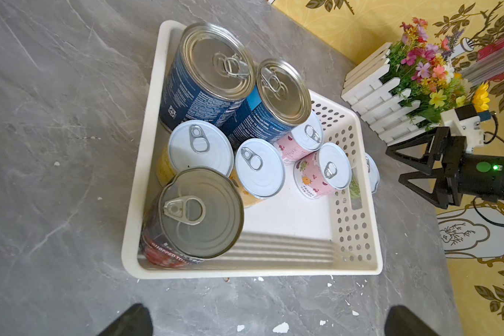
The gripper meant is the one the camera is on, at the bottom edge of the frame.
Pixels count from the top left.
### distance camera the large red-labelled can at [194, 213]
0.20 m

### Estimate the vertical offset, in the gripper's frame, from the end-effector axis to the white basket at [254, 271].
down: 0.10 m

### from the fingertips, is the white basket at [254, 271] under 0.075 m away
no

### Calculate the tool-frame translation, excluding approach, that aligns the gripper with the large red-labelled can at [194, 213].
left: 0.06 m, down: 0.03 m

